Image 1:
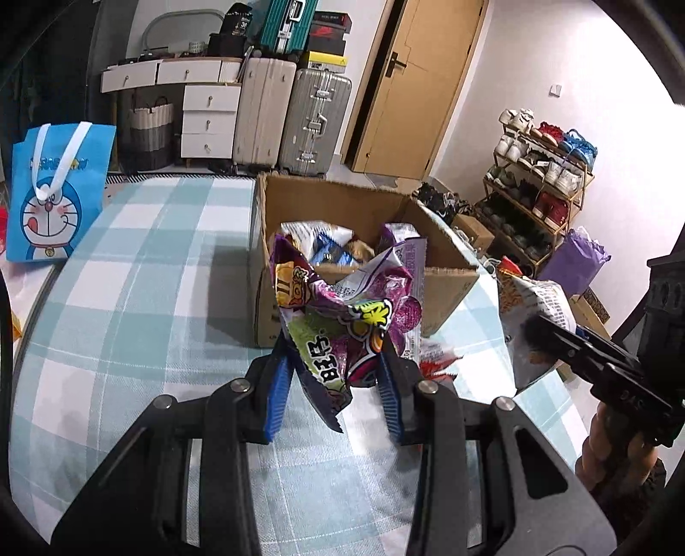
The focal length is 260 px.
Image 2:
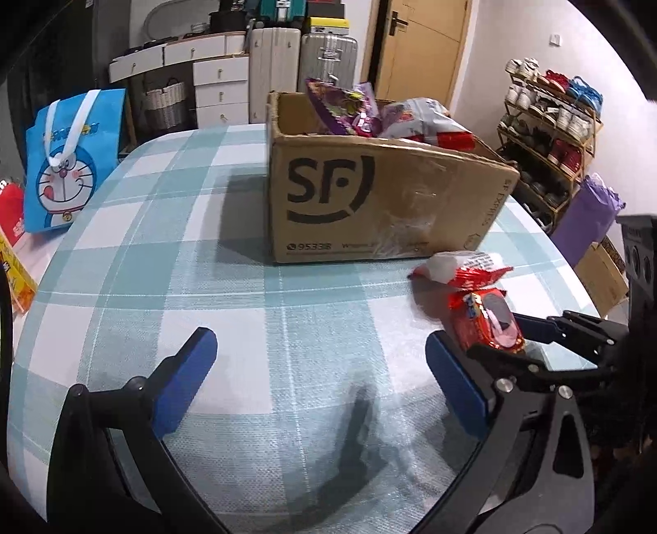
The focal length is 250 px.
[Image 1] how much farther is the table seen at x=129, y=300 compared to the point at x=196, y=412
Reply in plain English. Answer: The depth gap between the point at x=196, y=412 and the farther table seen at x=129, y=300 is 216 mm.
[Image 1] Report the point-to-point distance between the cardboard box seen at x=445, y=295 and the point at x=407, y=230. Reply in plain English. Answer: The vector from the cardboard box seen at x=445, y=295 to the point at x=407, y=230 has a length of 140 mm.
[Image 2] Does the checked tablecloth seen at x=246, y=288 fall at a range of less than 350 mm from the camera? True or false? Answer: True
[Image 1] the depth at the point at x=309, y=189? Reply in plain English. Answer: By my estimate, the point at x=309, y=189 is 377 mm from the camera.
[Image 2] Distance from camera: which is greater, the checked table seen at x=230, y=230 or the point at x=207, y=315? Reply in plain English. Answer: When the checked table seen at x=230, y=230 and the point at x=207, y=315 are compared by camera distance, the farther is the checked table seen at x=230, y=230.
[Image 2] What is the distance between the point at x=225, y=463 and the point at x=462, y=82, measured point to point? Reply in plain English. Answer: The vector from the point at x=225, y=463 to the point at x=462, y=82 has a length of 3200 mm.
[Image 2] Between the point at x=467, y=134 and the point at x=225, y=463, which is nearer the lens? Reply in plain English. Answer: In the depth comparison of the point at x=225, y=463 and the point at x=467, y=134, the closer one is the point at x=225, y=463.
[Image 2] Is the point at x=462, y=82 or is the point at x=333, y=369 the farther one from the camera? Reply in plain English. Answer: For the point at x=462, y=82 versus the point at x=333, y=369, the deeper object is the point at x=462, y=82.
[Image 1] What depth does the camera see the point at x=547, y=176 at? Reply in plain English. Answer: The camera sees the point at x=547, y=176 at a depth of 1325 mm.
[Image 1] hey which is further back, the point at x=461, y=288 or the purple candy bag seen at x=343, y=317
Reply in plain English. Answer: Between the point at x=461, y=288 and the purple candy bag seen at x=343, y=317, the more distant from the lens is the point at x=461, y=288.
